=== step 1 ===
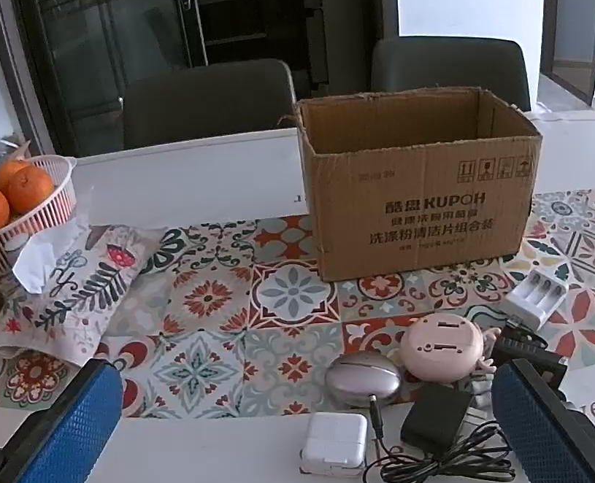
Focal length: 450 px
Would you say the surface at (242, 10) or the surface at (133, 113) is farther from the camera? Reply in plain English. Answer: Given the surface at (242, 10) and the surface at (133, 113), the farther one from the lens is the surface at (242, 10).
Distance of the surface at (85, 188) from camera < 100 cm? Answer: Yes
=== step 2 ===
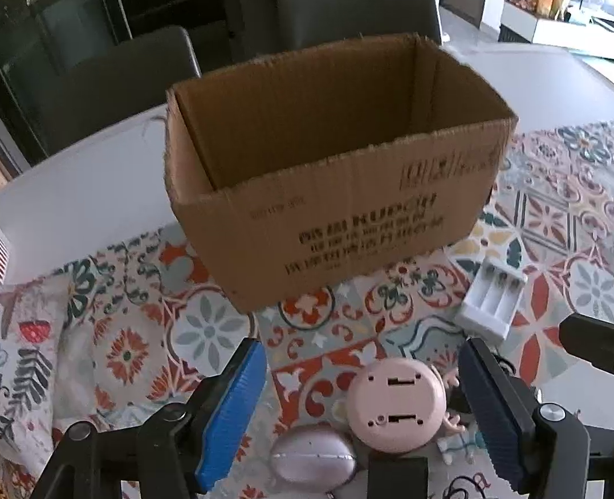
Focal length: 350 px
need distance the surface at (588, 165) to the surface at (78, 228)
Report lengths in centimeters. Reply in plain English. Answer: The 3D distance between the surface at (588, 165) and the surface at (78, 228) comes to 70.1 cm.
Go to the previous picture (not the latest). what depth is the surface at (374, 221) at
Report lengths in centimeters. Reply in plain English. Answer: Judging by eye, the surface at (374, 221) is 42.0 cm from the camera.
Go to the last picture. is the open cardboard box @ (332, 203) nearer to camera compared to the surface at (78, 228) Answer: Yes
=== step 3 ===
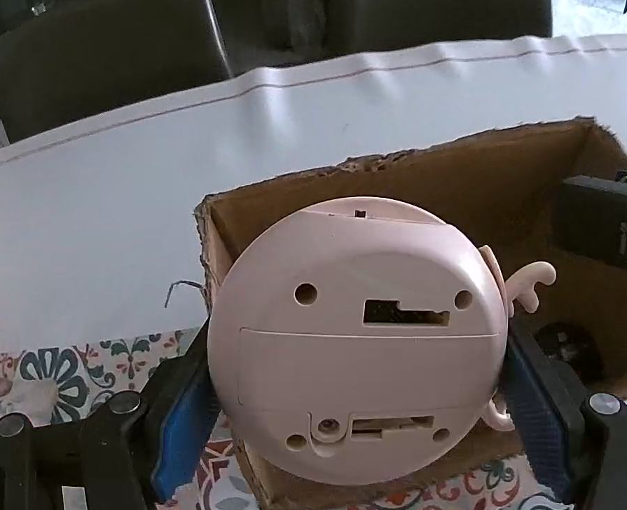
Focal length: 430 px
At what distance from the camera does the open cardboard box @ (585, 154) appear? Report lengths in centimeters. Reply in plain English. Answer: The open cardboard box @ (585, 154) appears at a camera distance of 22.3 cm.
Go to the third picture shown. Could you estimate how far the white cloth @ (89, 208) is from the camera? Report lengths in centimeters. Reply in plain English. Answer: Judging by eye, the white cloth @ (89, 208) is 40.8 cm from the camera.
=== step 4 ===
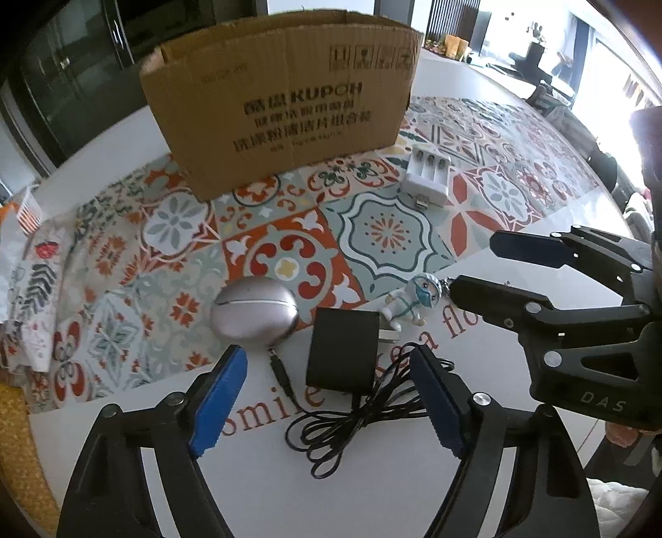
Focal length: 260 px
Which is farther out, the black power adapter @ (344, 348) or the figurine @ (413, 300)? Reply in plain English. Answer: Comparing the black power adapter @ (344, 348) with the figurine @ (413, 300), the object at greater depth is the figurine.
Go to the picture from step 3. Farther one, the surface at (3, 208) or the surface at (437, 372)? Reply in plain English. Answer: Of the surface at (3, 208) and the surface at (437, 372), the more remote from the camera is the surface at (3, 208).
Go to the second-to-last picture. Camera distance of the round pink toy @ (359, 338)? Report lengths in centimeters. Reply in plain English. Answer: The round pink toy @ (359, 338) is at a depth of 8.5 cm.
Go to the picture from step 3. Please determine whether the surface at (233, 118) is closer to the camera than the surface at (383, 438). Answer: No
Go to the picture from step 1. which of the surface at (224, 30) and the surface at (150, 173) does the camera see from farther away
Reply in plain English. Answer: Seen from the camera, of the surface at (224, 30) and the surface at (150, 173) the further one is the surface at (224, 30).
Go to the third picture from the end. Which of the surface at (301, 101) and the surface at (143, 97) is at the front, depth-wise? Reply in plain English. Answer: Out of the surface at (301, 101) and the surface at (143, 97), closest to the camera is the surface at (301, 101).
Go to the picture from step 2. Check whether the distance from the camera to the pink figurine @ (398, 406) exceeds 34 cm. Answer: No
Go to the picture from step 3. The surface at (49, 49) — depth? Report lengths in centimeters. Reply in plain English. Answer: The surface at (49, 49) sits 45.0 cm from the camera.
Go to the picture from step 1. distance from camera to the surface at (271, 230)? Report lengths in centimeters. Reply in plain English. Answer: The distance from the camera to the surface at (271, 230) is 56.1 cm.
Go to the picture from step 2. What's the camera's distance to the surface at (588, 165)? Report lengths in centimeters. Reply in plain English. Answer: The distance between the lens and the surface at (588, 165) is 35.7 cm.
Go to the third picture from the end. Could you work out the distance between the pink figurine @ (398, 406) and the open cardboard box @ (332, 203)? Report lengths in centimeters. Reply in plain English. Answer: The direct distance between the pink figurine @ (398, 406) and the open cardboard box @ (332, 203) works out to 14.0 cm.
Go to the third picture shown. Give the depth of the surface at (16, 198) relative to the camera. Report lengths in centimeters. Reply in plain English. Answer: The image puts the surface at (16, 198) at a depth of 42.9 cm.
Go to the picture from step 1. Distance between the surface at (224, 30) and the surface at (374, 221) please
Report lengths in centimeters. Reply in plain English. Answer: The distance of the surface at (224, 30) from the surface at (374, 221) is about 326.5 cm.
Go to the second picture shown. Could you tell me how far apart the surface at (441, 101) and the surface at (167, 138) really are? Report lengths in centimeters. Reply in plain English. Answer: The straight-line distance between the surface at (441, 101) and the surface at (167, 138) is 23.3 cm.
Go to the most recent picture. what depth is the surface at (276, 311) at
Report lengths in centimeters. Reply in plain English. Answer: The surface at (276, 311) sits 15.8 cm from the camera.
